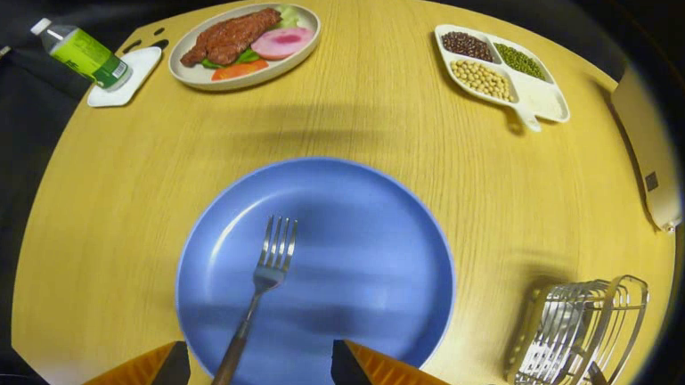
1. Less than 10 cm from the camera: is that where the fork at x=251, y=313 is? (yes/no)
No
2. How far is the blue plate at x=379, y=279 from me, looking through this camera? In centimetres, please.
Roughly 19.7 cm
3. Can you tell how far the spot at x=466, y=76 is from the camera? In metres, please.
Roughly 0.271 m
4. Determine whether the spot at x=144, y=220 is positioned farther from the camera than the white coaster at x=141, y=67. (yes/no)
No
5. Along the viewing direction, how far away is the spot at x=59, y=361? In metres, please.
Roughly 0.166 m
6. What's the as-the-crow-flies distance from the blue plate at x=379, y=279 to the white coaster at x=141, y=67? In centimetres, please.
Roughly 47.9 cm
